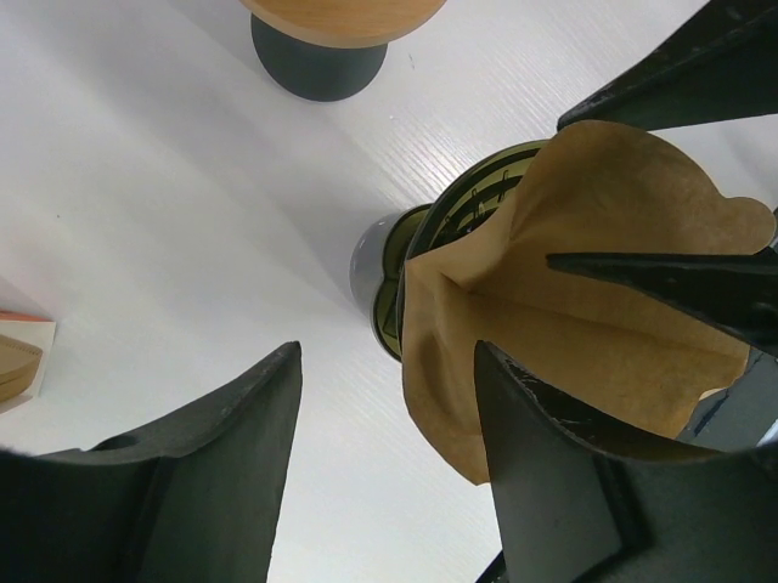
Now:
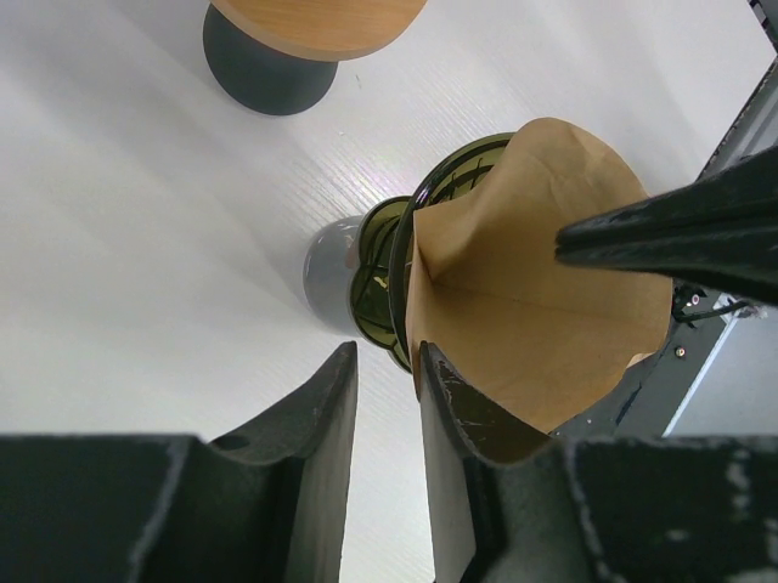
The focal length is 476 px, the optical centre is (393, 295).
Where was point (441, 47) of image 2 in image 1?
[504, 17]
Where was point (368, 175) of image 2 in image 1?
[420, 161]
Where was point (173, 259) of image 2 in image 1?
[221, 250]
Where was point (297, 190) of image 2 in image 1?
[344, 179]
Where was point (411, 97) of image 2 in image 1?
[468, 75]
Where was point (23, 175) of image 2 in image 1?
[86, 171]
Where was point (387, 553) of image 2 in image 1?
[429, 548]
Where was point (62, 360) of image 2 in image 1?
[122, 345]
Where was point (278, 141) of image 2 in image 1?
[326, 128]
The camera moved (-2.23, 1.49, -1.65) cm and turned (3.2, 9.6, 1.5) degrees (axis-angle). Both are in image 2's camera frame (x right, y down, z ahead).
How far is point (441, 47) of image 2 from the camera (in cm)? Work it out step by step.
Match in image 1: (504, 17)
Lens distortion: small
Corrected for the turn = (504, 17) rotated by (-3.2, -9.6, -1.5) degrees = (414, 56)
Disparity in x = 414 − 441 = -27 px
Pixels from centre = 414 − 393 = 21 px
Depth = (focal length × move right − pixels from centre × move ahead) / disparity = (476 × (-2.23) − 21 × (-1.65)) / (-27) = (-1061.48 − (-34.65)) / (-27) = -1026.83 / (-27) = 38.0 cm
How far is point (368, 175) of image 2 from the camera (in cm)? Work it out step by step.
Match in image 1: (420, 161)
Lens distortion: small
Corrected for the turn = (420, 161) rotated by (-3.2, -9.6, -1.5) degrees = (337, 189)
Disparity in x = 337 − 368 = -31 px
Pixels from centre = 337 − 393 = -56 px
Depth = (focal length × move right − pixels from centre × move ahead) / disparity = (476 × (-2.23) − (-56) × (-1.65)) / (-31) = (-1061.48 − 92.4) / (-31) = -1153.88 / (-31) = 37.2 cm
